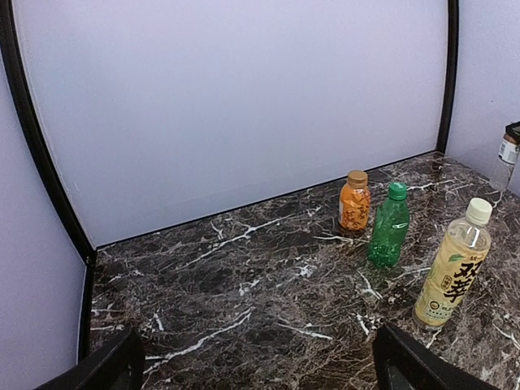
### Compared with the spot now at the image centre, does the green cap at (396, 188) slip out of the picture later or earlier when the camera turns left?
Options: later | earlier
earlier

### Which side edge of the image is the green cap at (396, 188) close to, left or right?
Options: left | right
right

